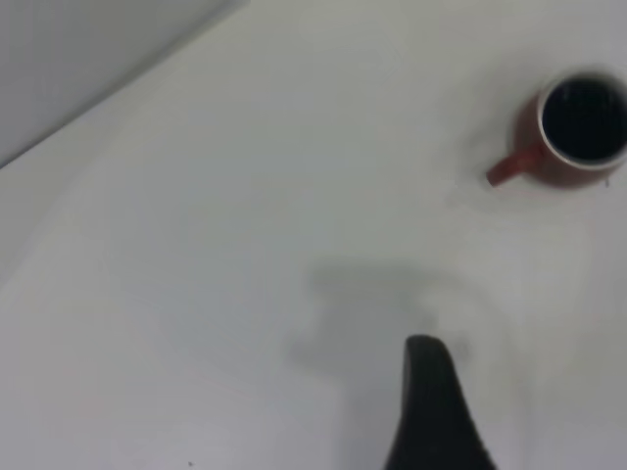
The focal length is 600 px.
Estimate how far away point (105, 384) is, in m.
0.616
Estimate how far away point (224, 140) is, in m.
0.606
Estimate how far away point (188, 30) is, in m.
0.616
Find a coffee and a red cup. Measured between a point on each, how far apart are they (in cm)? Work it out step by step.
Coffee: pixel (584, 117), depth ≈ 51.7 cm
Red cup: pixel (539, 156), depth ≈ 49.0 cm
Difference in the image plane ≈ 6.0 cm
Depth difference = 51.7 - 49.0 = 2.7 cm
Total distance = √(difference in the image plane² + depth difference²) = √(6.0² + 2.7²) = 6.6 cm
